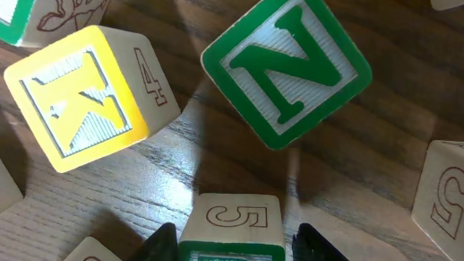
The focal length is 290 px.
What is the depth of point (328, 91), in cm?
6.6
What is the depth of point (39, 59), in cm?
7.1
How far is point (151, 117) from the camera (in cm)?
7.7
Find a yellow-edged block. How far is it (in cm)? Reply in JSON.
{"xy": [86, 95], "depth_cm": 7.2}
